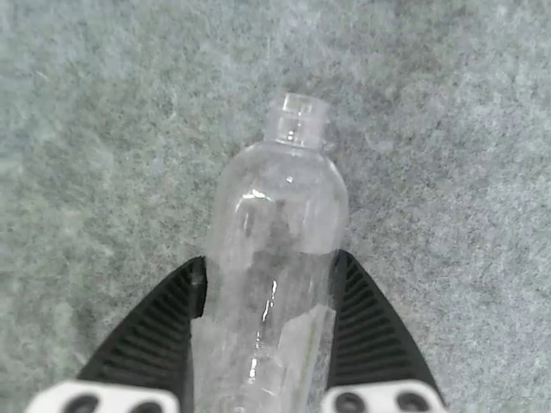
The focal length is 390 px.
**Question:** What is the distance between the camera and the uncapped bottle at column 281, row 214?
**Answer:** It's roughly 0.132 metres from the lens.

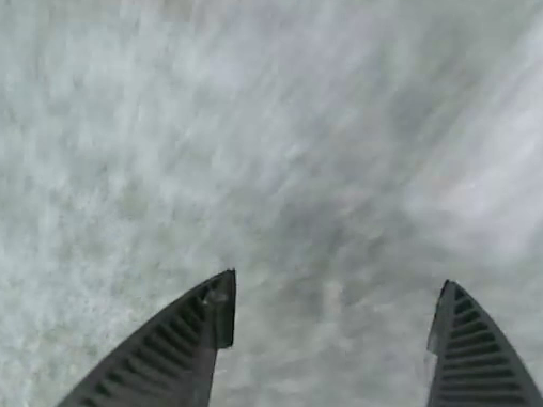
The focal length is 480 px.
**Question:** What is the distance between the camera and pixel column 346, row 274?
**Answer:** It's roughly 0.173 metres from the lens.

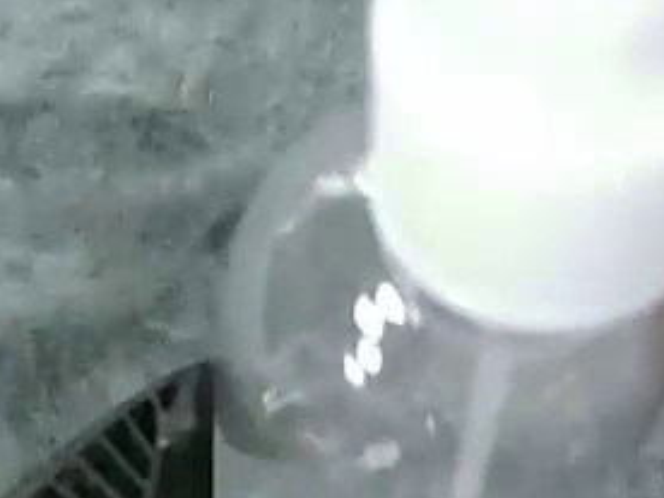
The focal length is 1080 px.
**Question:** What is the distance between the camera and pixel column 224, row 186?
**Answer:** It's roughly 0.194 metres from the lens.

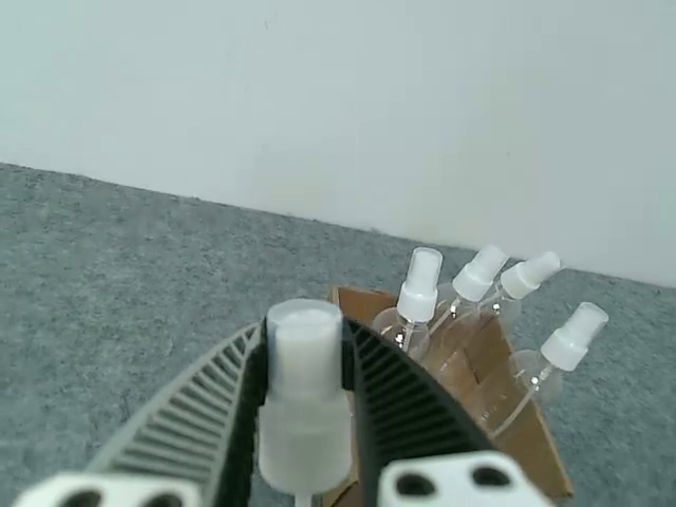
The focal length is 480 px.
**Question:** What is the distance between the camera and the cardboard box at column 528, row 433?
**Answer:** It's roughly 0.313 metres from the lens.

